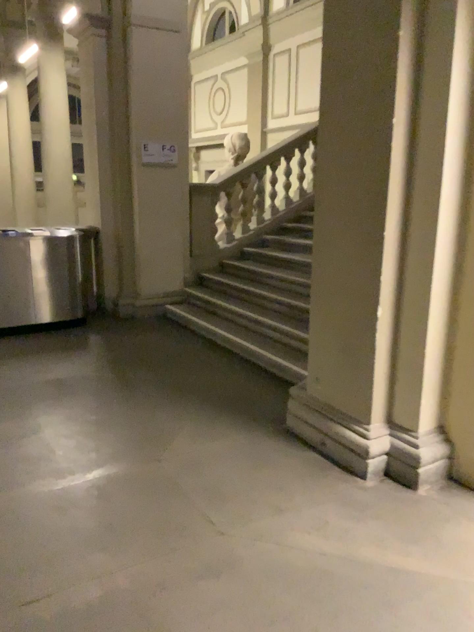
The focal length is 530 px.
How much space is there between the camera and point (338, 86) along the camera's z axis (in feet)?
8.98

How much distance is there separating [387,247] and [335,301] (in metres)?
0.47

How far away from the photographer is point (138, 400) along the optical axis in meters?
3.72

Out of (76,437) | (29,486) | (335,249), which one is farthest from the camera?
(76,437)

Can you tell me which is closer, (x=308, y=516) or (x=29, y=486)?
(x=308, y=516)

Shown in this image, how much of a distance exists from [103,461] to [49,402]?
971mm

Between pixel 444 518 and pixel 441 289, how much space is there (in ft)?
3.52

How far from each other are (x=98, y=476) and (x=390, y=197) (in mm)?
2032

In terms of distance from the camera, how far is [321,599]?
193 centimetres

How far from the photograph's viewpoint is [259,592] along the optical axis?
6.41 feet

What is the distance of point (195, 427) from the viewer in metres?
3.31

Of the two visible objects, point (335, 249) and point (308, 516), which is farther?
point (335, 249)

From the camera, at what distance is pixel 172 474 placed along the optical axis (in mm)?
2756

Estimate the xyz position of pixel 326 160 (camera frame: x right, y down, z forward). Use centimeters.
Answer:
(48, -80, 284)

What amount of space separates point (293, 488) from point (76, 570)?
1.09 meters

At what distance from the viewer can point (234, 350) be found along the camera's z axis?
15.2 ft

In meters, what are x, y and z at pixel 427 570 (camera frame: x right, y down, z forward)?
(0.76, 1.03, 2.09)

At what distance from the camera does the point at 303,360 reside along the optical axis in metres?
4.23

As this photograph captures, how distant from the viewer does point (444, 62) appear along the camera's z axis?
236 cm

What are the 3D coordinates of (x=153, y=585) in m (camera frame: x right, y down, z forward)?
(-0.31, 1.04, 1.98)

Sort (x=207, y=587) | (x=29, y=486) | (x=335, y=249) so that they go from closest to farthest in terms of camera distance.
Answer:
(x=207, y=587) < (x=29, y=486) < (x=335, y=249)

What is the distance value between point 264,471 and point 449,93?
2.04 meters

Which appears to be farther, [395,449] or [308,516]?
[395,449]
